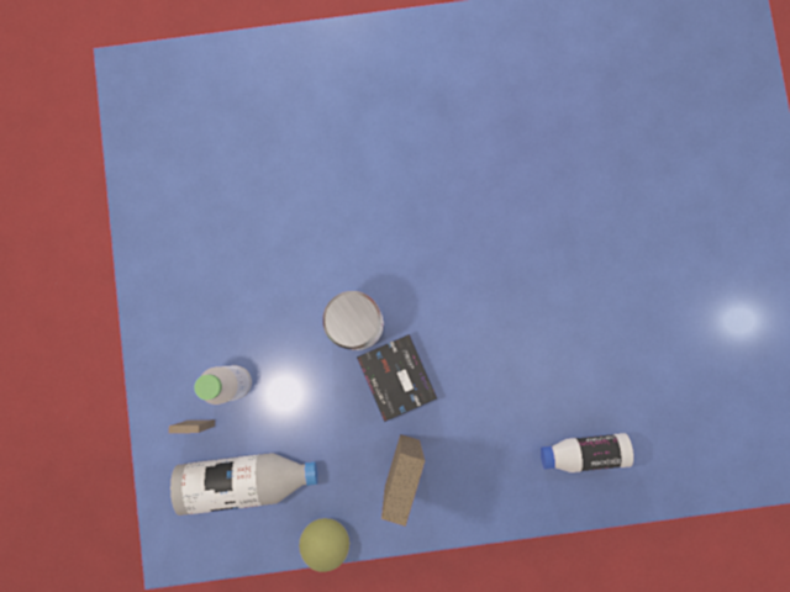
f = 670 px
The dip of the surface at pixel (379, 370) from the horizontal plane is 0 degrees.
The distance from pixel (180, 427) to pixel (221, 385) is 98 mm.
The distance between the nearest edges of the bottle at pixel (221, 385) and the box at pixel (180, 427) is 34 mm.
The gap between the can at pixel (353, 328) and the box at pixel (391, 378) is 6 mm.
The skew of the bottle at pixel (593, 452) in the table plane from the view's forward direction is 88 degrees.
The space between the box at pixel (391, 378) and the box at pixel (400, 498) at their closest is 25 mm.
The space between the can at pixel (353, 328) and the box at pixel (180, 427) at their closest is 201 mm.
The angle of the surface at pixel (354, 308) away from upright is 90 degrees.
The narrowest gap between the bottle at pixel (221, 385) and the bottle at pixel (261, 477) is 76 mm.
